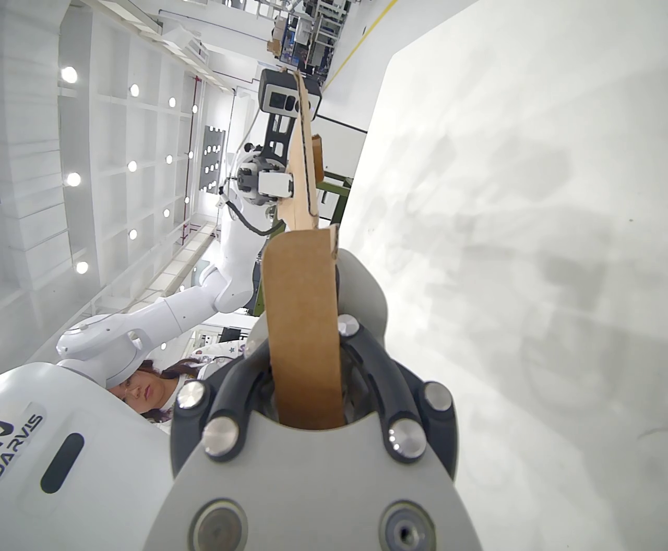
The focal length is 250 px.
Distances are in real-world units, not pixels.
The spot at (x=534, y=339) and the spot at (x=97, y=246): distance? A rough figure will do. Answer in a sentence. The distance from the spot at (x=534, y=339) to the spot at (x=97, y=246) is 575 cm.
How far is the spot at (x=61, y=264) from the spot at (x=464, y=263)? A rough figure will do. Answer in a sentence. The direct distance between the spot at (x=61, y=264) and the spot at (x=464, y=263) works out to 570 cm.
Am I right that the spot at (x=413, y=299) is closer to the camera than the spot at (x=464, y=263), or not? Nope.
Report the point-to-point distance between the spot at (x=413, y=299) and the spot at (x=516, y=94). A rough figure will do. Answer in a sentence. The spot at (x=413, y=299) and the spot at (x=516, y=94) sit about 25 cm from each other.
Tell me the distance from the viewpoint to the spot at (x=434, y=123). A rough figure will do. Answer in a sentence. From the viewpoint of this photo, the spot at (x=434, y=123) is 35 cm away.
Which one is closer up, the spot at (x=97, y=246) or the spot at (x=516, y=94)? Answer in a sentence. Of the spot at (x=97, y=246) and the spot at (x=516, y=94), the camera is closer to the spot at (x=516, y=94).
Which is further into the scene, the spot at (x=534, y=339) or the spot at (x=61, y=264)? Answer in a sentence. Between the spot at (x=534, y=339) and the spot at (x=61, y=264), the greater distance from the camera belongs to the spot at (x=61, y=264).
